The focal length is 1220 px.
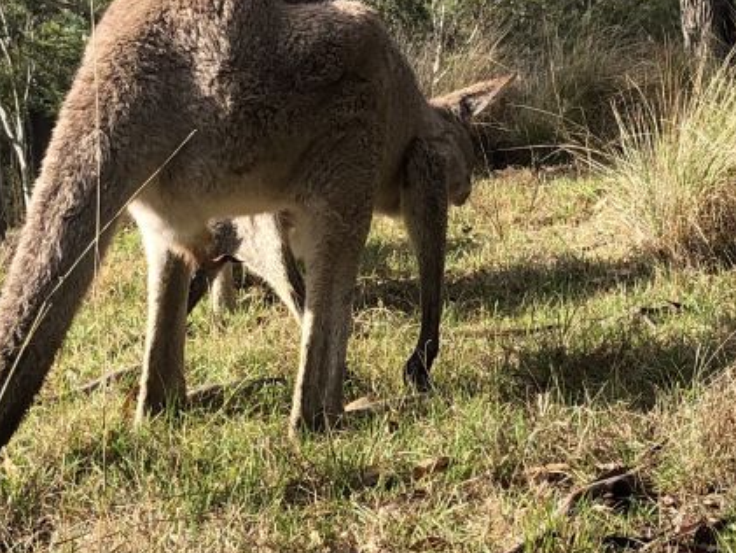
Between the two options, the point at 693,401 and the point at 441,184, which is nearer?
the point at 693,401

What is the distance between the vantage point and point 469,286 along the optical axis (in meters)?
6.79

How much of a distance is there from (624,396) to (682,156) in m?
2.69

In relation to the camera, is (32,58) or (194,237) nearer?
(194,237)

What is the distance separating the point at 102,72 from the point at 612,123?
24.4 feet

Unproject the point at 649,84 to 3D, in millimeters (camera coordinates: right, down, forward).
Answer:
(2442, -1665, 10503)

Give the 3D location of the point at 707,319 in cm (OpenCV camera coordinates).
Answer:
(147, 18, 516)

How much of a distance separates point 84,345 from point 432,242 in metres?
1.99

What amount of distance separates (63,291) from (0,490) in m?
0.66

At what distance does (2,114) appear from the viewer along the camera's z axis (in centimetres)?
2284

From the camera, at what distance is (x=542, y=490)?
350 centimetres

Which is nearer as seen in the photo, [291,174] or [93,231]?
[93,231]

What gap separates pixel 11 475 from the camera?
399 cm

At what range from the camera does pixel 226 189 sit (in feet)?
13.8

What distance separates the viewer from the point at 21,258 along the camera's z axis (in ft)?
12.1

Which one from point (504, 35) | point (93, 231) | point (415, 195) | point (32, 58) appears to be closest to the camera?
point (93, 231)

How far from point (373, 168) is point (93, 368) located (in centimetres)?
188

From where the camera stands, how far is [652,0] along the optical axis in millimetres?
34702

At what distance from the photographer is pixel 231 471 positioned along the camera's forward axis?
390 centimetres

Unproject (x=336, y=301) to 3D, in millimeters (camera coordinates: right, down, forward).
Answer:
(-112, 94, 4502)

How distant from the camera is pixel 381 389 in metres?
4.94

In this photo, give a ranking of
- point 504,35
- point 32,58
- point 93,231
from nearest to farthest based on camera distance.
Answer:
point 93,231
point 504,35
point 32,58

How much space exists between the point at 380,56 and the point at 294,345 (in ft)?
4.89
